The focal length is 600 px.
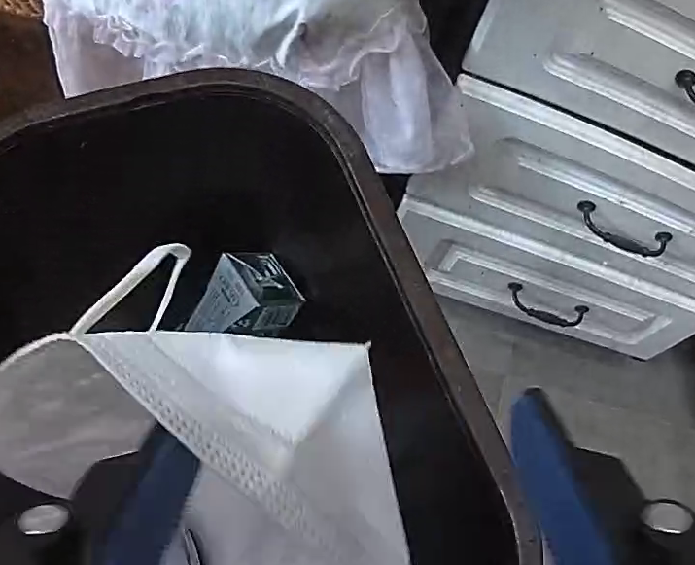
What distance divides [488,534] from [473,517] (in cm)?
1.1

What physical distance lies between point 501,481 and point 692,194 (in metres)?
0.412

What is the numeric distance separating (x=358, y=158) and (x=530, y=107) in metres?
0.271

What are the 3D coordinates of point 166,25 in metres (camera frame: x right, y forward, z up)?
(-0.150, 0.442, 0.209)

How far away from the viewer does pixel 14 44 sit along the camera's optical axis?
63.4 cm

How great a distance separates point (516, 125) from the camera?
489 millimetres

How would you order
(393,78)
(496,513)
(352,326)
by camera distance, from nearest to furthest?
1. (496,513)
2. (352,326)
3. (393,78)

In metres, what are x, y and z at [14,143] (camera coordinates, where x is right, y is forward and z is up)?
(-0.157, 0.243, 0.063)

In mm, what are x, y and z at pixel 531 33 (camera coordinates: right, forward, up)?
(141, 416, 190)

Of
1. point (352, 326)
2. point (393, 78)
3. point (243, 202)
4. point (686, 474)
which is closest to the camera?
point (352, 326)

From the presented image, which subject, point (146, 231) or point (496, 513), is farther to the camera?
point (146, 231)

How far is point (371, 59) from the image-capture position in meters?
0.441

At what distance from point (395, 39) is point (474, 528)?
1.143 ft

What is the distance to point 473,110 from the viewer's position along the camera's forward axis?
0.488 m

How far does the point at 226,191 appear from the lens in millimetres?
339

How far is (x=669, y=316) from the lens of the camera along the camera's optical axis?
0.670 m

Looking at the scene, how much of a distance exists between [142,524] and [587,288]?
65.9 centimetres

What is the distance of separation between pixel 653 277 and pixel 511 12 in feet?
1.206

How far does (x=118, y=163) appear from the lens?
29.1 centimetres

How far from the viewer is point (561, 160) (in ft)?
1.688

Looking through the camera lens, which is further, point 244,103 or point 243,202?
point 243,202

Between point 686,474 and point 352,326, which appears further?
point 686,474

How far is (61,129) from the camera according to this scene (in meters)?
0.255
